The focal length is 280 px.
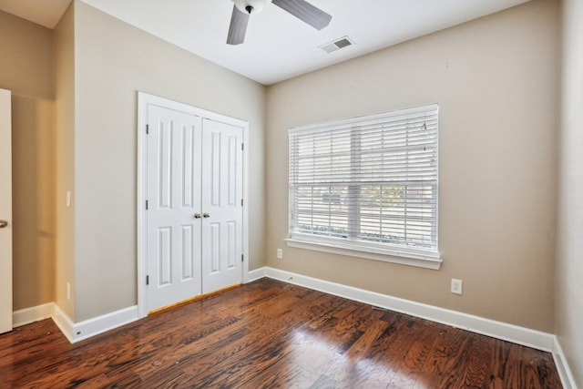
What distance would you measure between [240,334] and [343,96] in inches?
107

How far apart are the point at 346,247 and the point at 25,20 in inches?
150

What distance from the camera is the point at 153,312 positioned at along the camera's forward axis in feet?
9.13

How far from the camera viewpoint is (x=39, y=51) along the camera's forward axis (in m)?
2.60

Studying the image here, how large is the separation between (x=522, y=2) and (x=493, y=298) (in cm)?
241

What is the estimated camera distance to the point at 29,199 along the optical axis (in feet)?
8.42

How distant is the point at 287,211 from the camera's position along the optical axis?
3.82 metres

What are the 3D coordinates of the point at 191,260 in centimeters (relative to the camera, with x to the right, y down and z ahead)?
(-111, 73, 311)

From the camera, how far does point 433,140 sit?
2.66 meters

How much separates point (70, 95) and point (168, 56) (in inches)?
38.8

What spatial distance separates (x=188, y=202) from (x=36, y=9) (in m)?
2.09

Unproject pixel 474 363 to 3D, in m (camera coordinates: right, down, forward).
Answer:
(1.31, 1.21, 2.00)

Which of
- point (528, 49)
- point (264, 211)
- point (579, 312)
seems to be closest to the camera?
point (579, 312)

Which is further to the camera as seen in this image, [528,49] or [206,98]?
[206,98]

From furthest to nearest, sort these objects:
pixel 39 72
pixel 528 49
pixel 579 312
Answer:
1. pixel 39 72
2. pixel 528 49
3. pixel 579 312

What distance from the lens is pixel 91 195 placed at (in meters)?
2.37

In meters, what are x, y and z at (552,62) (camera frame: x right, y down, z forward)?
(1.99, -1.01, 2.13)

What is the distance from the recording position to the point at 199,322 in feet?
8.60

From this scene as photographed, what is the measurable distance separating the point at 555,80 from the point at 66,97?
3963mm

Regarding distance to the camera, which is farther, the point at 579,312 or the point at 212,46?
the point at 212,46

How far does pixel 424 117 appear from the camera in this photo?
271 centimetres

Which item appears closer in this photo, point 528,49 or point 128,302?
point 528,49

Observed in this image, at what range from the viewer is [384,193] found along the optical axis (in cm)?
296
